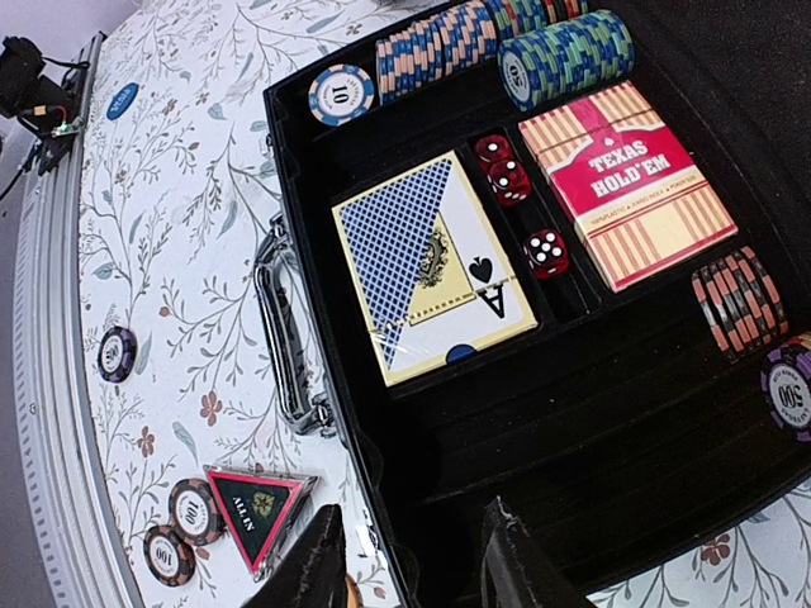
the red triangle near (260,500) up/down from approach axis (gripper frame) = down 82 mm
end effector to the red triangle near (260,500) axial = 67 mm
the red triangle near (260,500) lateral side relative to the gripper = left
